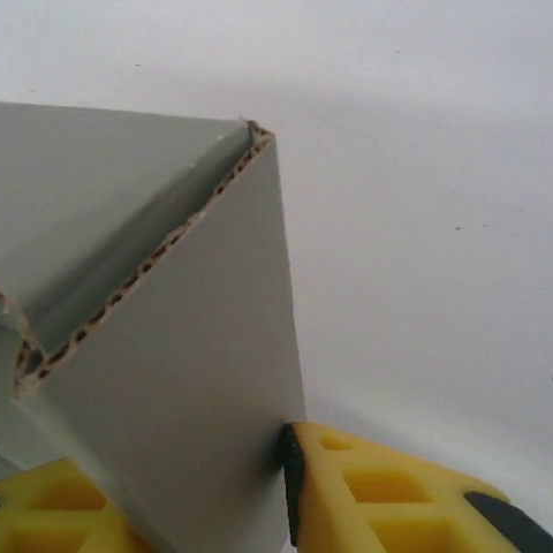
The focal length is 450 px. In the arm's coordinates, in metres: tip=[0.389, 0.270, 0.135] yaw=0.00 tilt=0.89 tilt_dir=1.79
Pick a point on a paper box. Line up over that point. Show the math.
Paper box: pixel (190, 380)
Spot straight below the gripper: (231, 447)
Gap right in the image: about 0.004 m
Gap up in the image: about 0.008 m
Image right, in the arm's axes = (cos(yaw), sin(yaw)) = (cos(0.00), sin(0.00)) = (1.000, 0.000)
Image up, in the arm's axes = (-sin(yaw), cos(yaw)) = (0.000, 1.000)
Move = gap right * image right + gap up * image up = 0.004 * (1.000, 0.000) + 0.008 * (0.000, 1.000) = (0.004, 0.008) m
Goal = tip + move = (0.389, 0.270) + (0.004, 0.008) = (0.393, 0.278) m
Distance to move = sqrt(0.004^2 + 0.008^2) = 0.009 m
Lined up already (within 0.02 m)? 0.009 < 0.02, so yes
